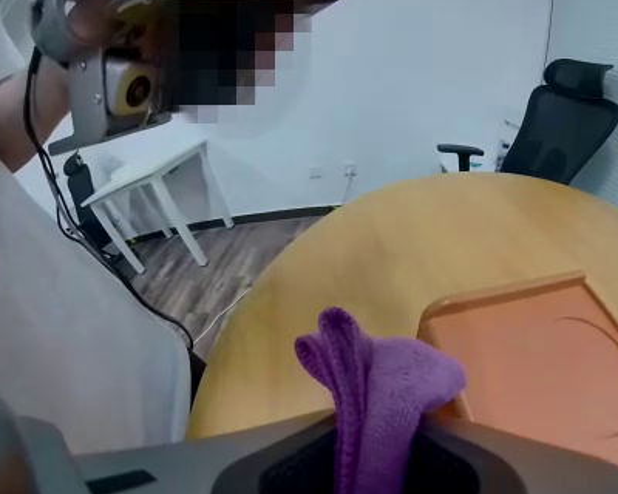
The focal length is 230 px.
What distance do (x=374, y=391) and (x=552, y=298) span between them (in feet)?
0.49

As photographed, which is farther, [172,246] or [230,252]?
[172,246]

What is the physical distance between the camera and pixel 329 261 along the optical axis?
0.972ft

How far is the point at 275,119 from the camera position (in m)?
1.64

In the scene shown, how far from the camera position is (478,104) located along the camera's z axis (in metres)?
1.17

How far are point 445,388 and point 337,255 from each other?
9.40 inches

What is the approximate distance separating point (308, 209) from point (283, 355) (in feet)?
6.11

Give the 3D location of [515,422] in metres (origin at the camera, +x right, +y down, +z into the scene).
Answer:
(0.095, 0.082, 0.062)

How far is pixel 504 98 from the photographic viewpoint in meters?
1.08

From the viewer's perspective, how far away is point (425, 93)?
1259 mm

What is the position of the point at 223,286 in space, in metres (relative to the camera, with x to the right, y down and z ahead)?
(-0.574, 0.244, 1.575)

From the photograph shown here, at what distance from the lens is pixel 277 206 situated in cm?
207.2

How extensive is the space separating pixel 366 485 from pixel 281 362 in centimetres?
15.4

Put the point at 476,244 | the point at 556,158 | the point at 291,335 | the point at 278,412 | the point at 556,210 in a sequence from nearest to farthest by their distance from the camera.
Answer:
the point at 278,412 < the point at 291,335 < the point at 476,244 < the point at 556,210 < the point at 556,158

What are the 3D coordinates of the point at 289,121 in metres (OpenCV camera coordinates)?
(-0.163, -0.868, 1.628)

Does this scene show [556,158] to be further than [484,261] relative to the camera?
Yes

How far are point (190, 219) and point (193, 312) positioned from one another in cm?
112.1

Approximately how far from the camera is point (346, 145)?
1.62 m

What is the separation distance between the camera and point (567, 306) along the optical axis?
0.09 m

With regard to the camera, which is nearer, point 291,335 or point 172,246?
point 291,335

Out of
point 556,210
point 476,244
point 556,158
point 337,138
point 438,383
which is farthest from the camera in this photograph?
point 337,138

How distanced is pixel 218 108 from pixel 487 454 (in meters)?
2.08

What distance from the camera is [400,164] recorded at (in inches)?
62.54
